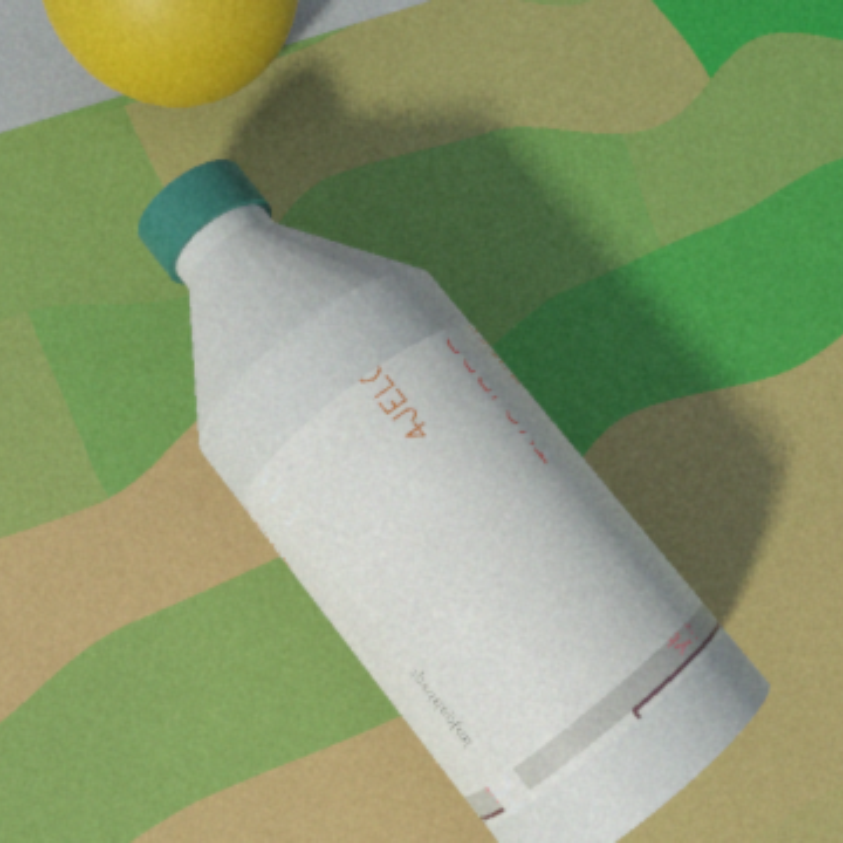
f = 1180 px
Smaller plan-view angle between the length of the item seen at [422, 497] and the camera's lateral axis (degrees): 52 degrees
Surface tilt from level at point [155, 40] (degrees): 65 degrees
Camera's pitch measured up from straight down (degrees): 18 degrees
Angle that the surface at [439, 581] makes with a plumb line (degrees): 62 degrees
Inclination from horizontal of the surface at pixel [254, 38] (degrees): 78 degrees
